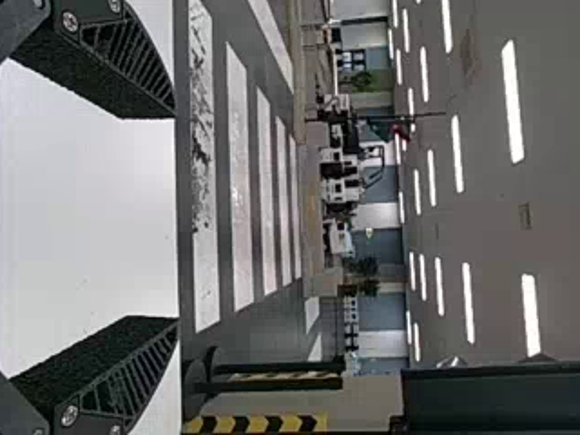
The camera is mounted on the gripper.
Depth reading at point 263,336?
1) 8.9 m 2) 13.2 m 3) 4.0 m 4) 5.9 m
3
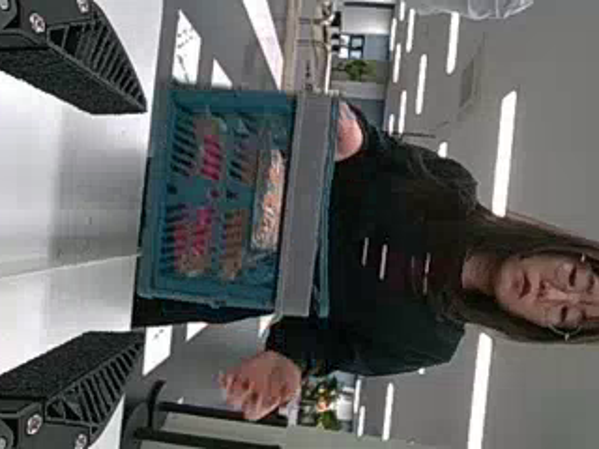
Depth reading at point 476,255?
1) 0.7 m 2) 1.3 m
1
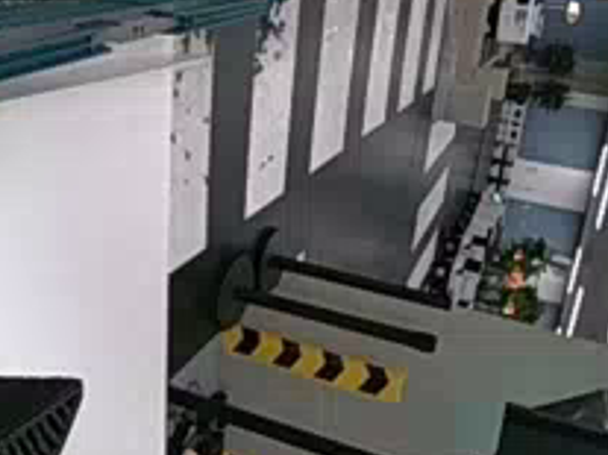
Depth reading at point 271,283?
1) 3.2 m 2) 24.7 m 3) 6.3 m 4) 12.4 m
1
